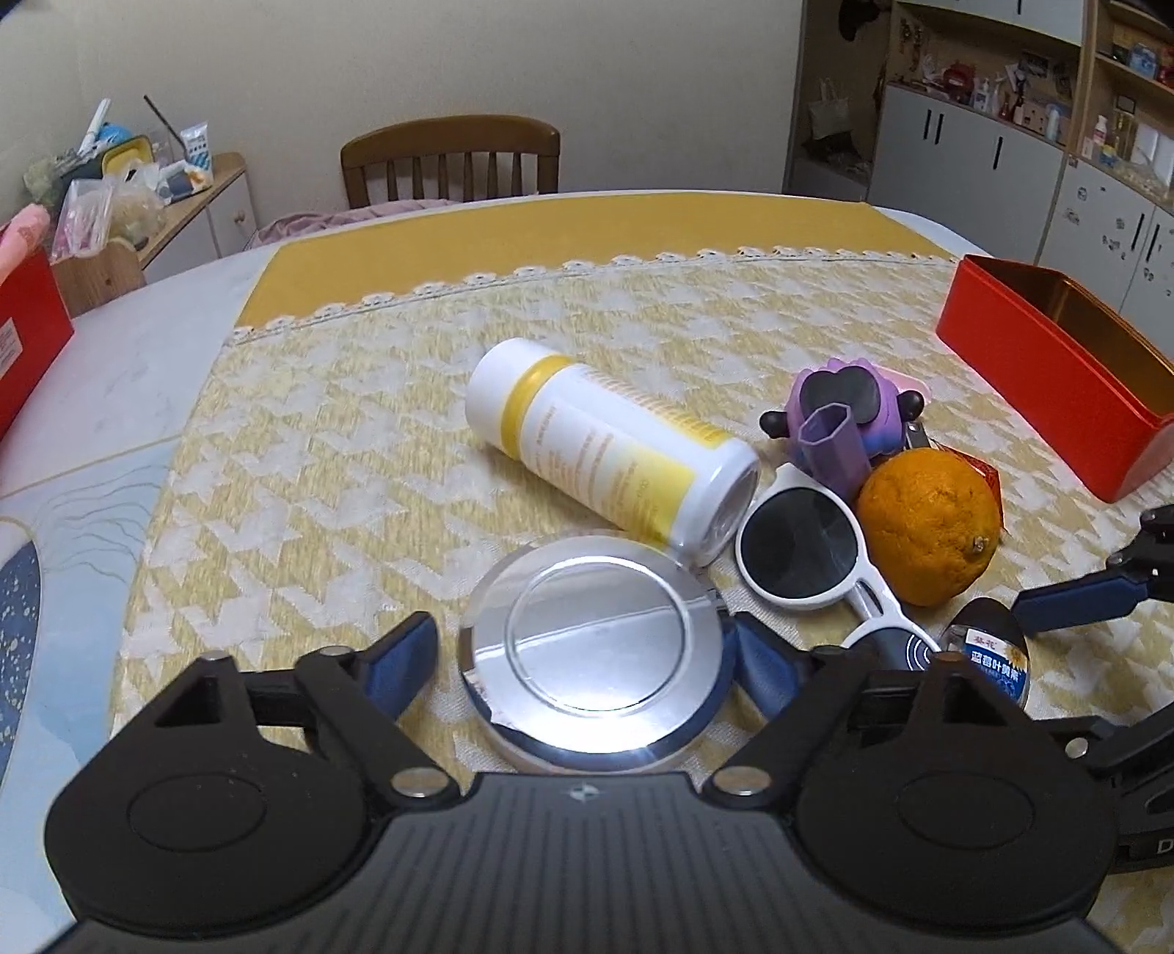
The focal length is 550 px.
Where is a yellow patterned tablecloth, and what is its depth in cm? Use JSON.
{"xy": [329, 456], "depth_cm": 22.7}
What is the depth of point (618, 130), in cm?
104.1
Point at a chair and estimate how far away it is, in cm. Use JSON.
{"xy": [442, 149], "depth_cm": 90.1}
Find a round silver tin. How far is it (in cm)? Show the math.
Location: (595, 646)
Opposite edges: (459, 652), (737, 652)
Size in pixels = 737 − 459 = 278 px
Real size ≈ 7.0 cm
Depth = focal length × real size ÷ size in pixels = 550 × 7.0 ÷ 278 = 13.8 cm
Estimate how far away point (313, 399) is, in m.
0.258
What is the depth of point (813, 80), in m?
2.232
